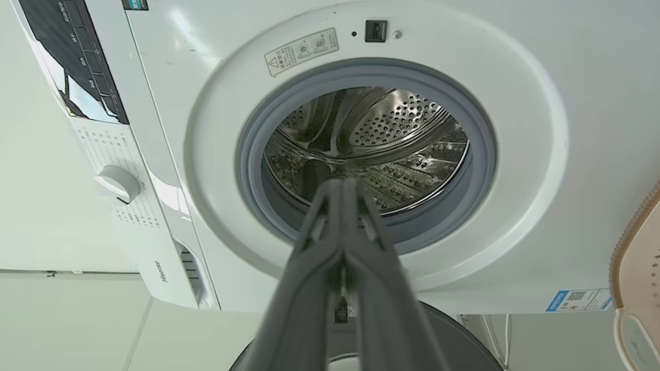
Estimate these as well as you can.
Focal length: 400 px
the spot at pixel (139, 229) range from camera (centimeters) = 60
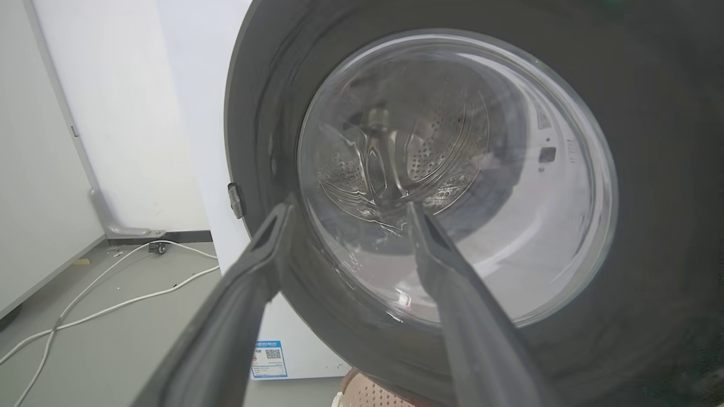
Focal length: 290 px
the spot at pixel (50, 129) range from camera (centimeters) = 82
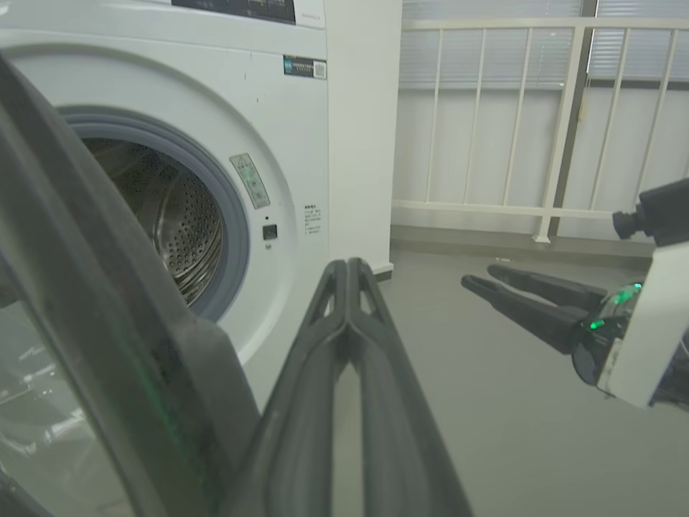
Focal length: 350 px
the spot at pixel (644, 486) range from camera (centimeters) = 64
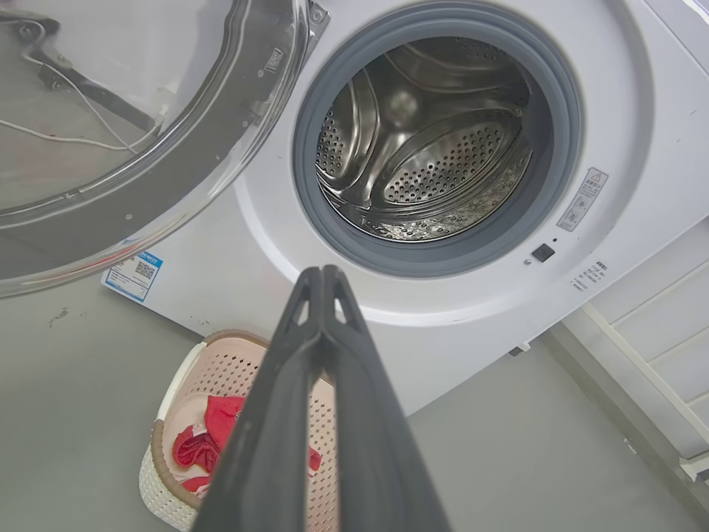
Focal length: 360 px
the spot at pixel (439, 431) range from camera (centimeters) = 89
